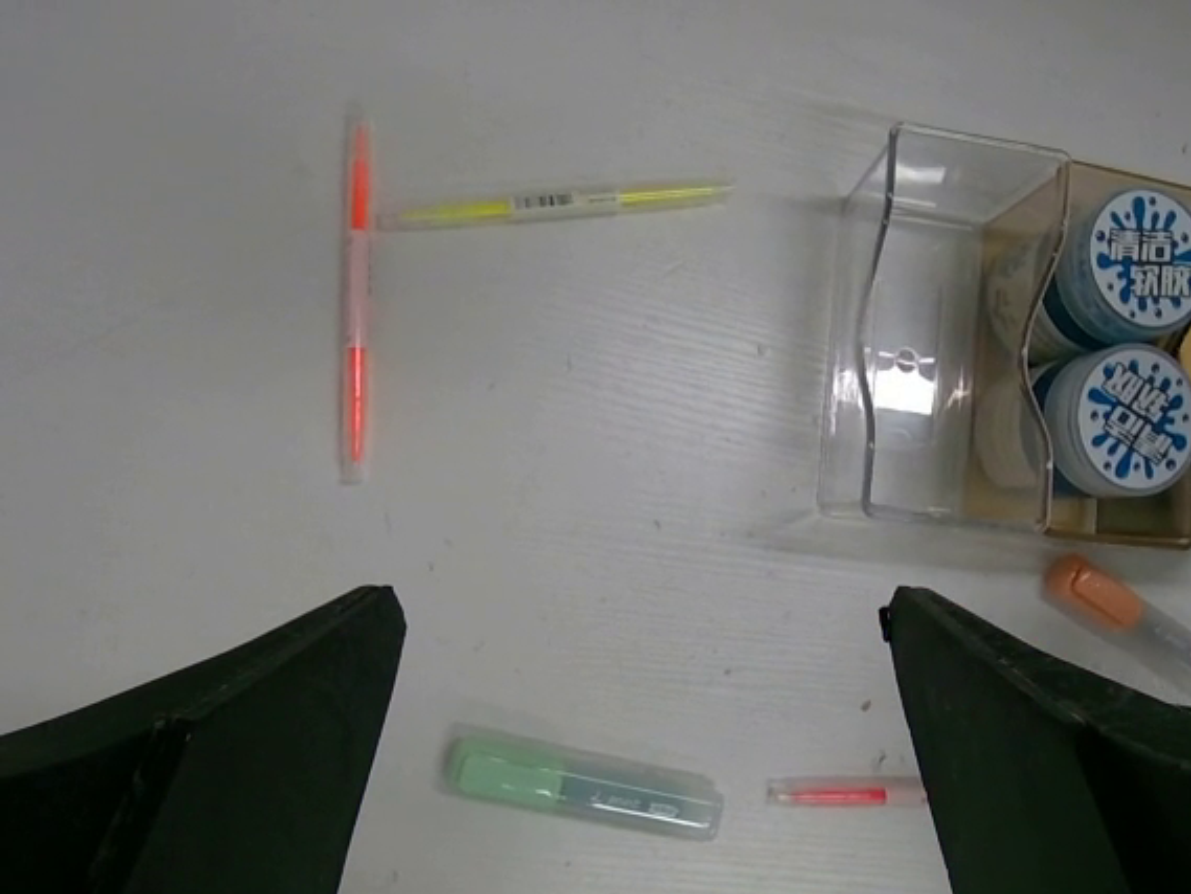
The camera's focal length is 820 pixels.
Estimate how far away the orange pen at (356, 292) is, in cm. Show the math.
True size: about 15.4 cm
Endpoints: (353, 482), (360, 112)
Apparent size = sqrt((360 - 353)^2 + (482 - 112)^2) = 370 px
Depth = focal length * true size / apparent size = 820 * 15.4 / 370 = 34.1 cm
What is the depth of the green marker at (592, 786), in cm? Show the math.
True size: about 12.3 cm
Endpoints: (448, 758), (721, 812)
Apparent size = sqrt((721 - 448)^2 + (812 - 758)^2) = 278 px
Depth = focal length * true size / apparent size = 820 * 12.3 / 278 = 36.3 cm
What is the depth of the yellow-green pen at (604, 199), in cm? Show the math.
True size: about 15.4 cm
Endpoints: (379, 216), (729, 191)
Apparent size = sqrt((729 - 379)^2 + (216 - 191)^2) = 351 px
Depth = focal length * true size / apparent size = 820 * 15.4 / 351 = 36.0 cm
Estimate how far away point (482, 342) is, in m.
0.348
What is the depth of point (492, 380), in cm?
34.9
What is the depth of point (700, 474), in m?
0.370
